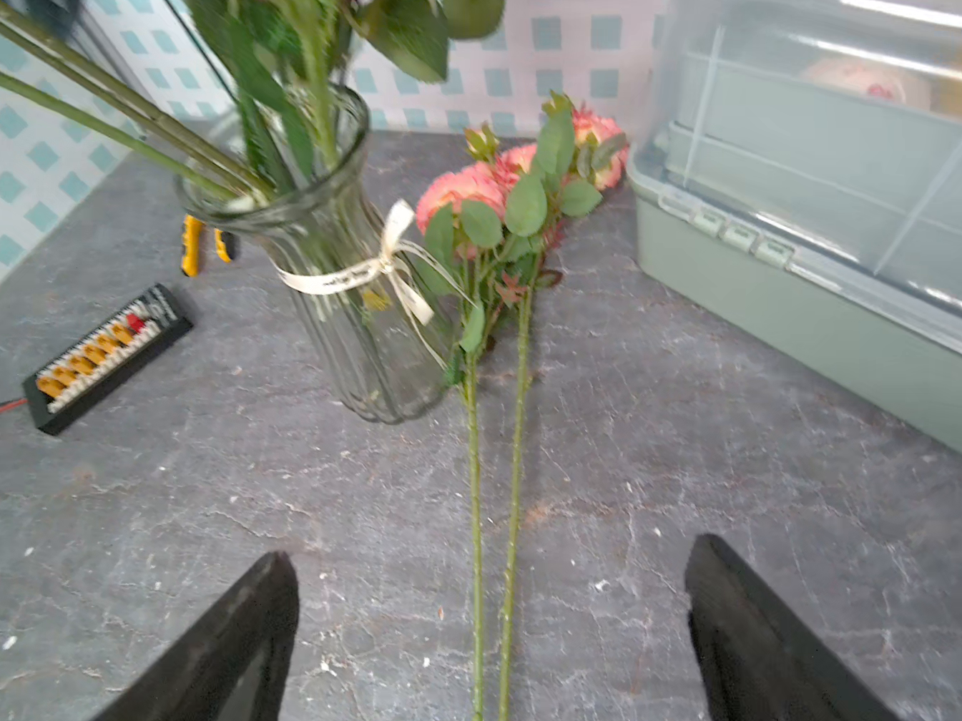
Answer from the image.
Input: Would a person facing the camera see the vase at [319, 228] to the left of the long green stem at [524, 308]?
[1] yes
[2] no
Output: 2
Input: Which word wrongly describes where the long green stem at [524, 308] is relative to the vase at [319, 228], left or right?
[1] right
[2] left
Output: 2
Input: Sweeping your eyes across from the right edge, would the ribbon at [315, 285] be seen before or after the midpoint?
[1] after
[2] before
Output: 1
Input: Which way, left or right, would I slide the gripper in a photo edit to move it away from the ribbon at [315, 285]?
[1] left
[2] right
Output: 2
